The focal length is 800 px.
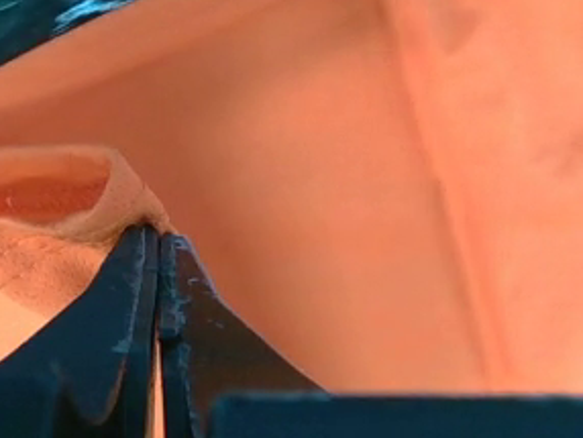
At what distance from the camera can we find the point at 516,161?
9.67 inches

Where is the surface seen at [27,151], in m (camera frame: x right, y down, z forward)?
(-0.060, -0.015, 0.174)

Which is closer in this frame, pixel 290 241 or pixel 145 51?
pixel 145 51

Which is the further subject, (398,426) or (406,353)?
(406,353)

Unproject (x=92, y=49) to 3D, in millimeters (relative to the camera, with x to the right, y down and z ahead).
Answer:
(-51, -43, 196)

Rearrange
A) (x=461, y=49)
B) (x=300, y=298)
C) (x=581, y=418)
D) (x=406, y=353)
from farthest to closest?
(x=406, y=353) → (x=300, y=298) → (x=461, y=49) → (x=581, y=418)

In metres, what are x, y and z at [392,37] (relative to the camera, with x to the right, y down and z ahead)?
(0.027, -0.050, 0.221)

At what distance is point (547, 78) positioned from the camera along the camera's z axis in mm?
236

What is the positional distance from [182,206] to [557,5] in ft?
0.385

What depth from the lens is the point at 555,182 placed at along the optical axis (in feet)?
0.828

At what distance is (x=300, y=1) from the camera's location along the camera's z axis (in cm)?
20.9

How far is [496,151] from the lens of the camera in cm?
24.3

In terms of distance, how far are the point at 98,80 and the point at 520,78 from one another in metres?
0.118

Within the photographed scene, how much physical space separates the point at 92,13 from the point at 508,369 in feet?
0.591

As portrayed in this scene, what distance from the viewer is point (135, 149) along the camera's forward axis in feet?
0.687

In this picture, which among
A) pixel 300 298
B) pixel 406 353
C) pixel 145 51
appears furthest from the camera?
pixel 406 353

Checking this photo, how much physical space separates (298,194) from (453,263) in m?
0.059

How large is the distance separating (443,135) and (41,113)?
115mm

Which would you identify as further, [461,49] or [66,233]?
[461,49]

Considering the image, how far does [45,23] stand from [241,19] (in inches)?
1.99

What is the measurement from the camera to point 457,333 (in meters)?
0.271

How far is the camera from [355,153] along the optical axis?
0.234 meters

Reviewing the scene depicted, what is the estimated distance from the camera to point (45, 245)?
0.536ft
